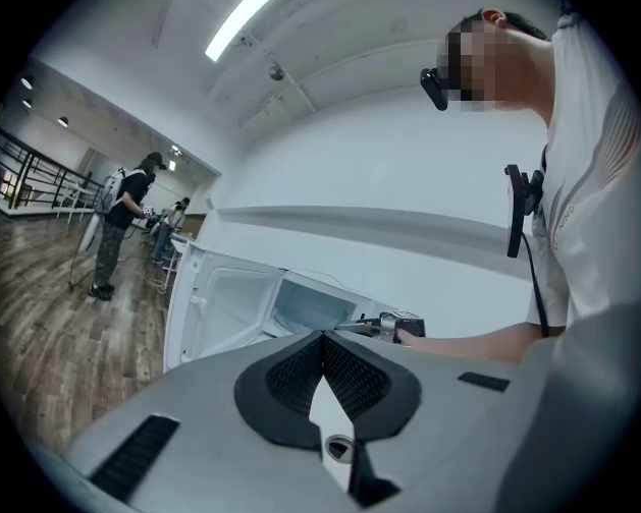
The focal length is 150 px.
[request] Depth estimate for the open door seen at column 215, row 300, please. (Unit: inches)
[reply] 9.1in.
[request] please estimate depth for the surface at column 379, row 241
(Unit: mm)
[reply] 893mm.
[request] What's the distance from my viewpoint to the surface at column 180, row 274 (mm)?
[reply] 172mm.
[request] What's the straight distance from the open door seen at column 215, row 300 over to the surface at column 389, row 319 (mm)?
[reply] 333mm.
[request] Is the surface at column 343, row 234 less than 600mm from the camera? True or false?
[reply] False.
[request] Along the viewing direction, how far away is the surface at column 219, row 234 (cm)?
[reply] 229.7cm.
